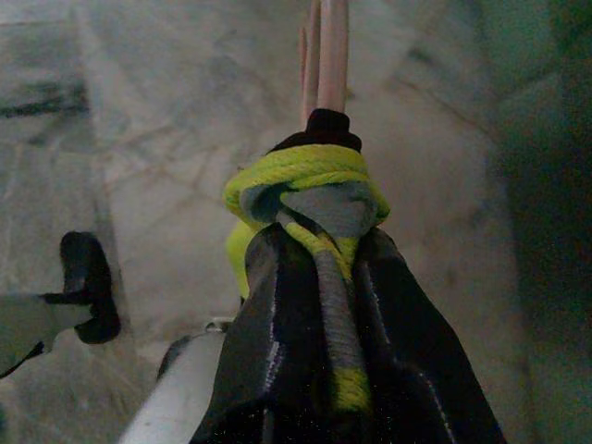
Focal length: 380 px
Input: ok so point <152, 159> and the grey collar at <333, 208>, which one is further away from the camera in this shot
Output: Point <152, 159>, I'd say.
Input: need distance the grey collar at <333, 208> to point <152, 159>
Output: About 0.654 m apart.
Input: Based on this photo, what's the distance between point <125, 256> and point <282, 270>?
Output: Close to 0.675 m.
